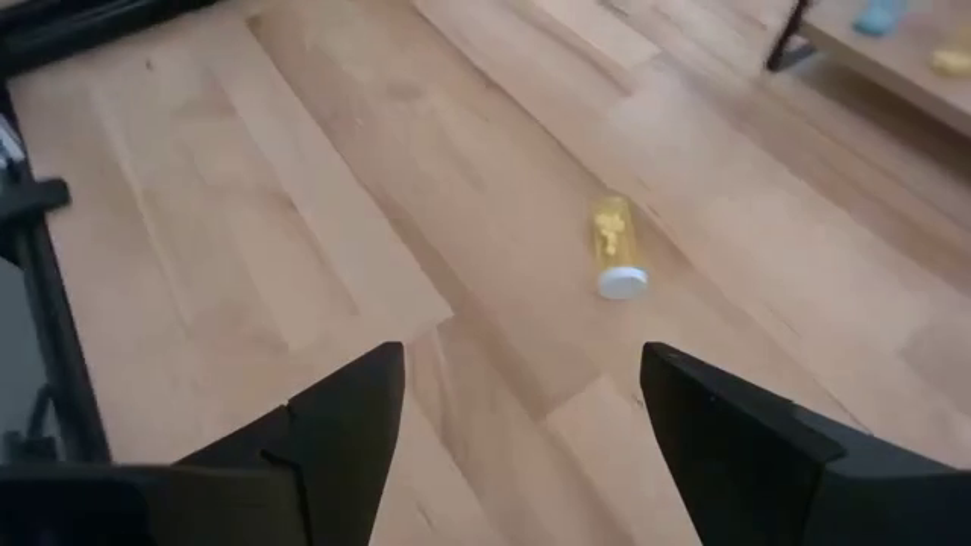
How far forward along the gripper's pointing direction does the bottle sit relative to the gripper's fingertips in cm? Format: JSON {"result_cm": 20.4}
Is the bottle located on the left relative to the gripper in this image? Format: JSON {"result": false}
